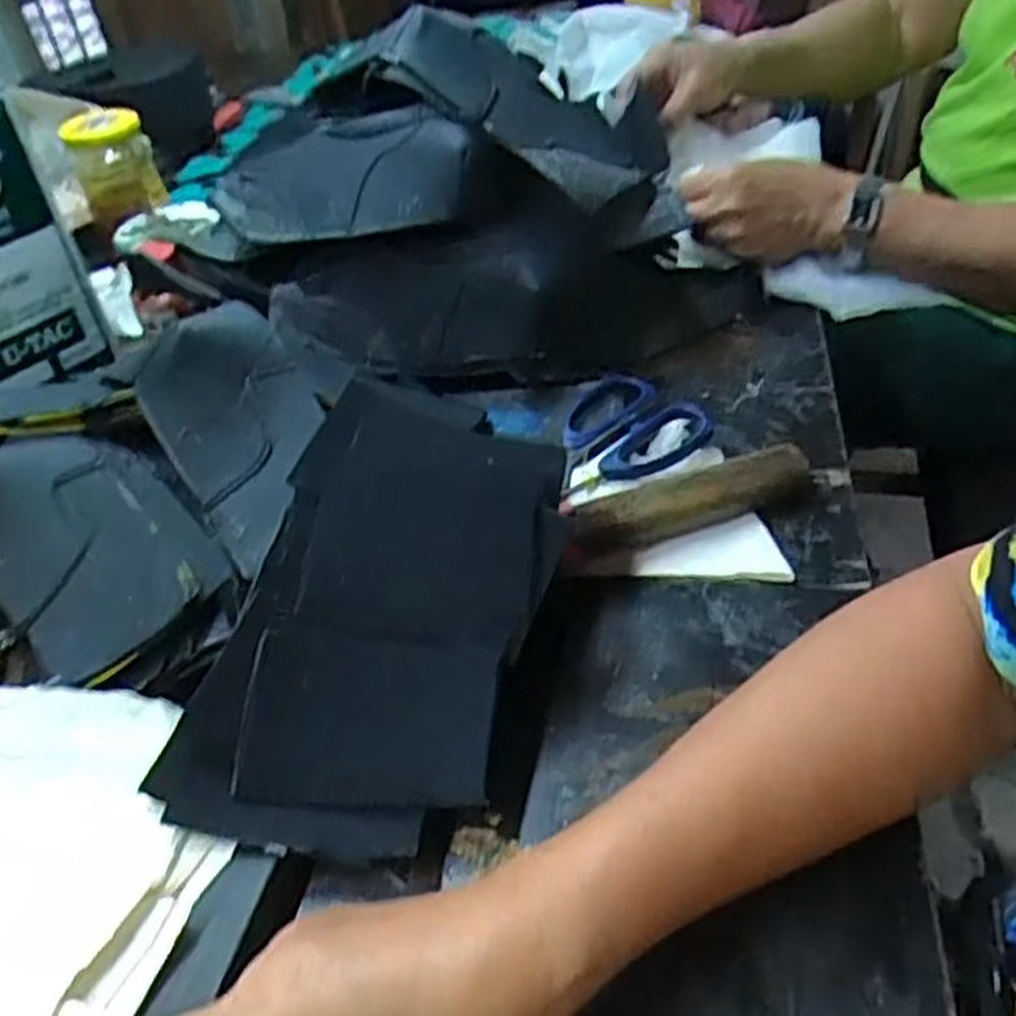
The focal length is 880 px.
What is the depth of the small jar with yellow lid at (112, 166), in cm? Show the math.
Edge pixels: (90, 108), (134, 215)
Physical span ≈ 11.0 cm
Span in pixels = √((134 − 90)² + (215 − 108)²) = 116 px
Distance from the camera = focal length × physical span ÷ span in pixels = 880 × 11.0 ÷ 116 = 83.4 cm
